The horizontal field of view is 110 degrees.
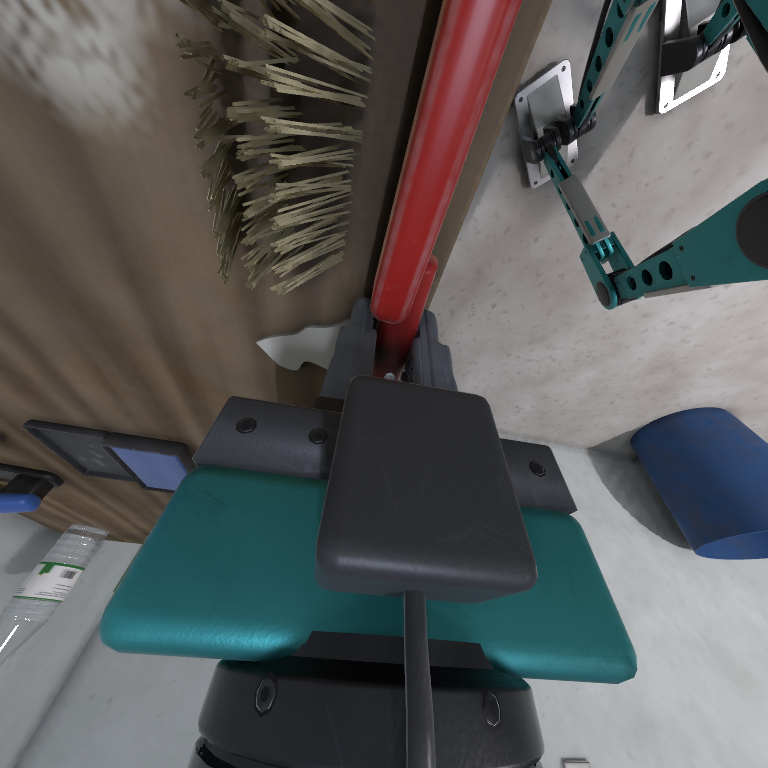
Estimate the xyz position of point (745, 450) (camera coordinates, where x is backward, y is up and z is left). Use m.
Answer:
(-1.176, -0.291, -1.580)

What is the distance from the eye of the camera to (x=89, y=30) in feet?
0.294

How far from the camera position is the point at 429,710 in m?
0.032

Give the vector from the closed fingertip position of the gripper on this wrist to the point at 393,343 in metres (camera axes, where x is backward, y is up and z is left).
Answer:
(0.023, -0.014, 0.000)

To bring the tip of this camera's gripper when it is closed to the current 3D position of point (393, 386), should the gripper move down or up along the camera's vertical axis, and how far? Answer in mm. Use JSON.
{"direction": "down", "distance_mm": 34}

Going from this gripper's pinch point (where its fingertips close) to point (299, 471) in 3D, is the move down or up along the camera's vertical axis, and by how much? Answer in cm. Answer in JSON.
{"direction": "down", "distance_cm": 5.4}

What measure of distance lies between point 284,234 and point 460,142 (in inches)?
2.95

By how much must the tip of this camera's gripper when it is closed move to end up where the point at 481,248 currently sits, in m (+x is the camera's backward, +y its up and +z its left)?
(-0.721, 0.408, -0.313)

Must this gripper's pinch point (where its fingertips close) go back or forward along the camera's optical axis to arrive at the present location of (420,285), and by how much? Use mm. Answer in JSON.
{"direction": "back", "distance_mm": 43}

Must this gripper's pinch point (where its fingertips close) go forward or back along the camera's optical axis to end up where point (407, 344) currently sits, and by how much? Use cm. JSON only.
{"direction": "back", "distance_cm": 2.1}

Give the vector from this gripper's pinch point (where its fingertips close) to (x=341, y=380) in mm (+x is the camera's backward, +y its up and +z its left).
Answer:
(58, -32, 20)

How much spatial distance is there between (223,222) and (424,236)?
2.70 inches

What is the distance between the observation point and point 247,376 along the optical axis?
0.205 metres

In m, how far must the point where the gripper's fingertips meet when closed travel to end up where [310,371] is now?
0.077

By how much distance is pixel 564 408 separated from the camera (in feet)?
4.641

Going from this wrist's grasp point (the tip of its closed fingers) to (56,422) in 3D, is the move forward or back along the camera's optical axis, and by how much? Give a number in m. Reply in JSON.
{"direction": "forward", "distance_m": 0.110}

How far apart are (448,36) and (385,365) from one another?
0.354ft

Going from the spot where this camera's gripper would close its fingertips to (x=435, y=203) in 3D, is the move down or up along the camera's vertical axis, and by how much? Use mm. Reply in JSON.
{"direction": "up", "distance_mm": 23}

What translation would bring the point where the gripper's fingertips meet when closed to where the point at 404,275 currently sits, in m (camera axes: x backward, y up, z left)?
(0.053, 0.007, -0.003)

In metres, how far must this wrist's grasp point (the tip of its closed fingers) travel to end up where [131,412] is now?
0.259
